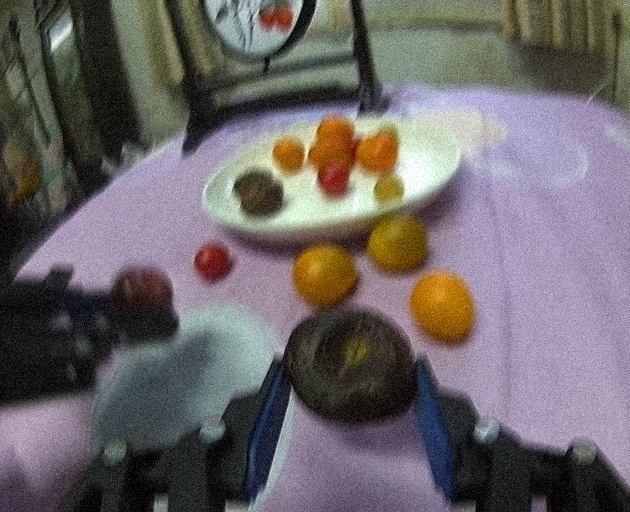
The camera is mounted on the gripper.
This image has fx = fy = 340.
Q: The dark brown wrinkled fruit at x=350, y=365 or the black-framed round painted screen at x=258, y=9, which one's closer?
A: the dark brown wrinkled fruit
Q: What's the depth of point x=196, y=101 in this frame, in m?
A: 0.592m
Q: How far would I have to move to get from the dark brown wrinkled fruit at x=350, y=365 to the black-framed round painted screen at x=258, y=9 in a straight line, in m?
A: 0.562m
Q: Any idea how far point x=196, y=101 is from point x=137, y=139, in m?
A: 1.204m
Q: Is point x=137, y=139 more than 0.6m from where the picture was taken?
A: yes
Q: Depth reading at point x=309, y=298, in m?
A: 0.212m
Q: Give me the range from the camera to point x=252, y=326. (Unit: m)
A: 0.219m
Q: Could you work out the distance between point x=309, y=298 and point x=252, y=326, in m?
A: 0.044m
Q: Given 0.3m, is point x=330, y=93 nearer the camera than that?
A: no
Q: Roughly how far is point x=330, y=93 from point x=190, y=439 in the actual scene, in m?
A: 0.538m
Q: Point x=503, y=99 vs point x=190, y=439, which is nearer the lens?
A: point x=190, y=439
